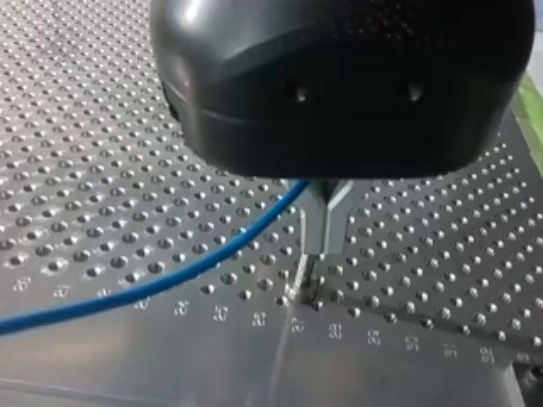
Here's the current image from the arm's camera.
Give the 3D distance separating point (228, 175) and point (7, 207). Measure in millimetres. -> 137 millimetres
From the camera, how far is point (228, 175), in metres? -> 0.360 metres
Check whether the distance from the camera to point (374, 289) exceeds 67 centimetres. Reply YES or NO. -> NO
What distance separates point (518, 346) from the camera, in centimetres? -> 27.1 centimetres
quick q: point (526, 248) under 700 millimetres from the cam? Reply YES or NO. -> YES
